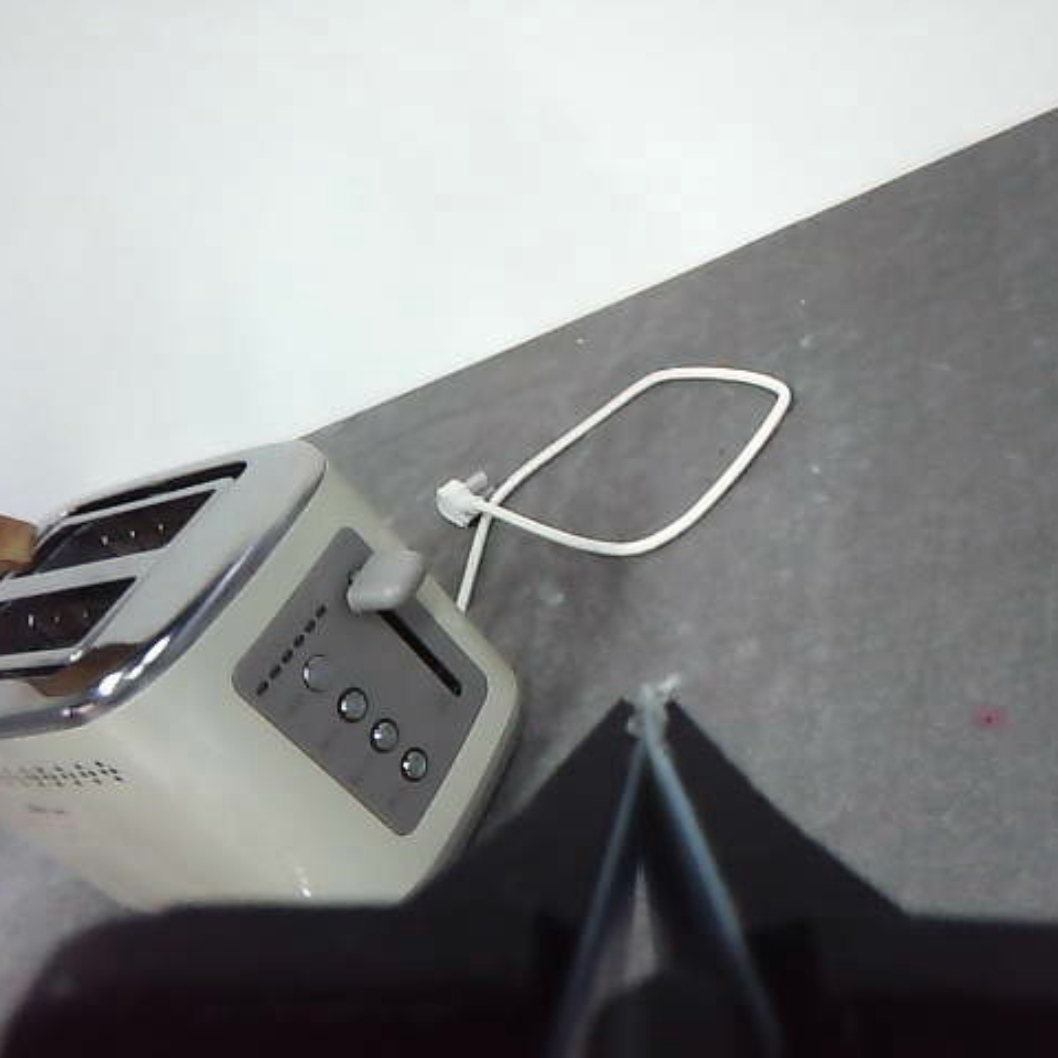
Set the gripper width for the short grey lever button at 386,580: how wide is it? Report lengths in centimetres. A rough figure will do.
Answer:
3 centimetres
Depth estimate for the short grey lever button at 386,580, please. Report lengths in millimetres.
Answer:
388 millimetres
